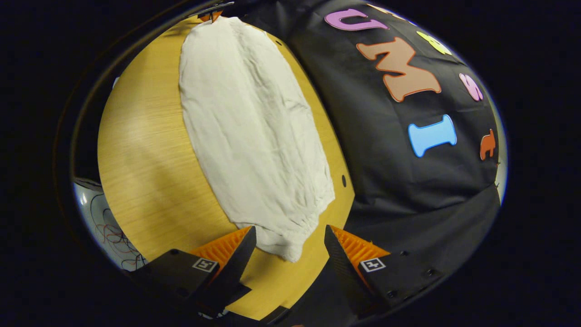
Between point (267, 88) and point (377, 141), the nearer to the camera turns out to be point (267, 88).
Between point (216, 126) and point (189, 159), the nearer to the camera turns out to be point (189, 159).
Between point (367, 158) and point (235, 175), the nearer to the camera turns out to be point (235, 175).
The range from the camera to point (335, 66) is fifty centimetres.
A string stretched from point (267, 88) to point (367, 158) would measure fifty-five centimetres.
